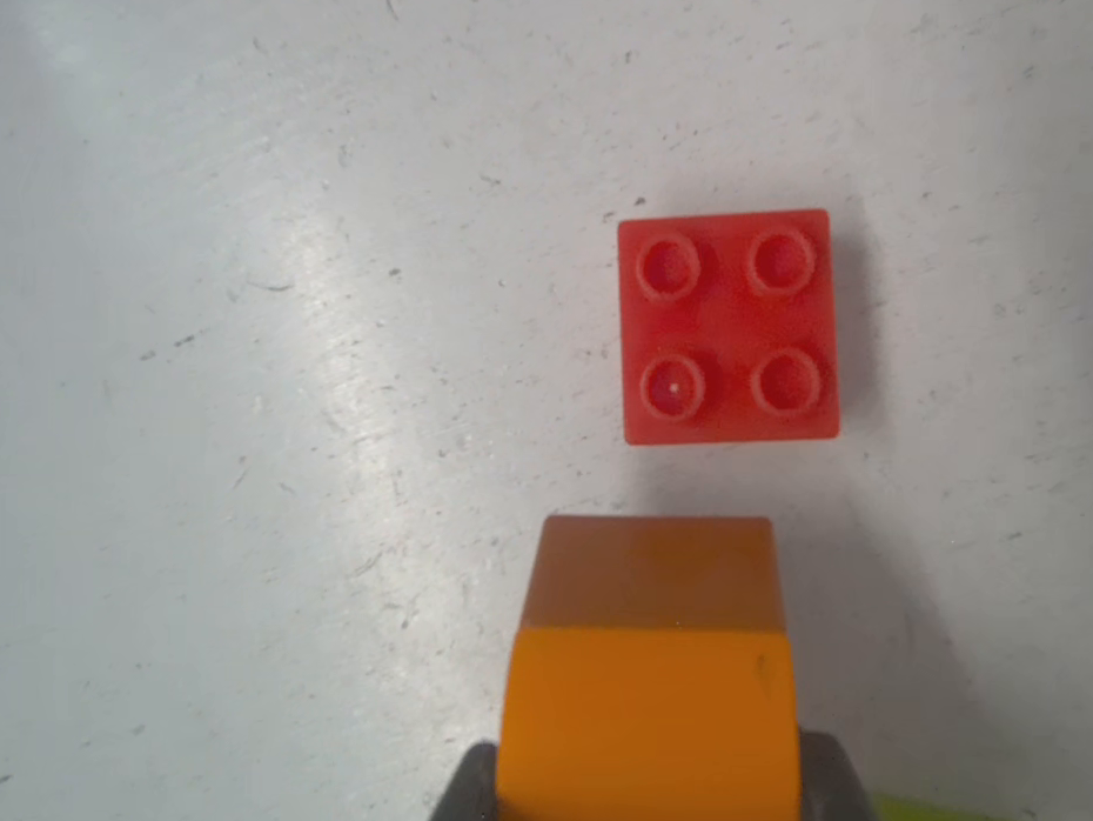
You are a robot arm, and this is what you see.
If a printed copy of the photo were rotated by 180 degrees twice, where would the red square brick located at (x=729, y=327) be, left or right?
A. right B. left
A

Were both items moved onto the same ray from the camera without changing their distances, which would be the occluder, the orange brick located at (x=652, y=751) or the red square brick located at (x=729, y=327)?
A. the orange brick B. the red square brick
A

